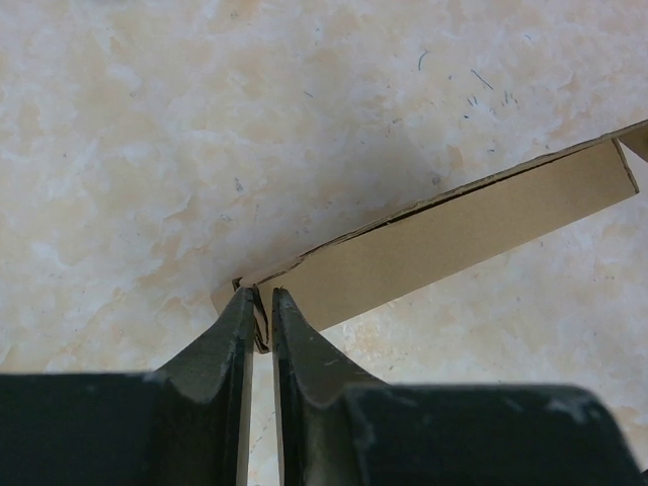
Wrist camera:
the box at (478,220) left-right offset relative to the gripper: right by 0.09 m
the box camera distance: 0.19 m
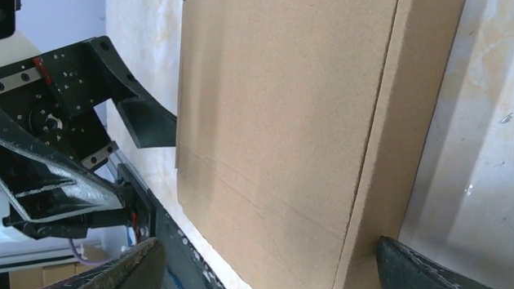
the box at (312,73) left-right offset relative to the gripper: right by 0.02 m
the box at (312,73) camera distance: 0.15 m
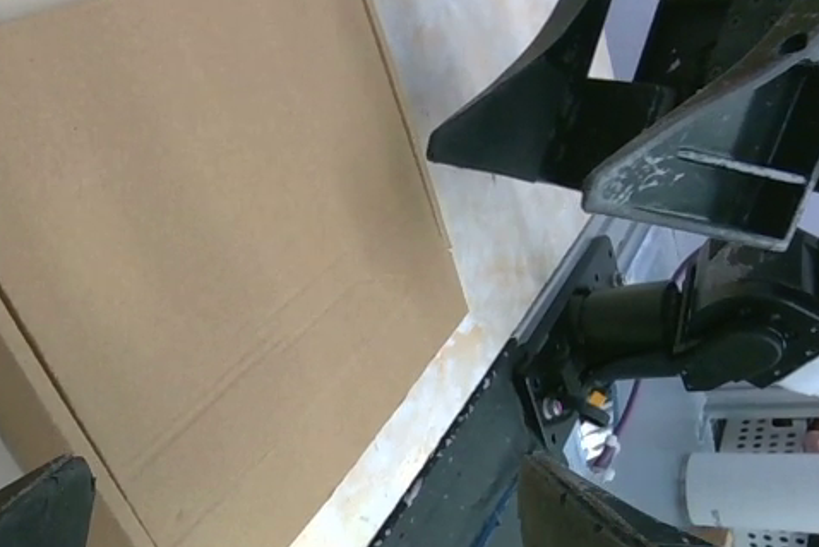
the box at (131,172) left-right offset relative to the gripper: left by 0.04 m
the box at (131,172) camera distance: 0.19 m
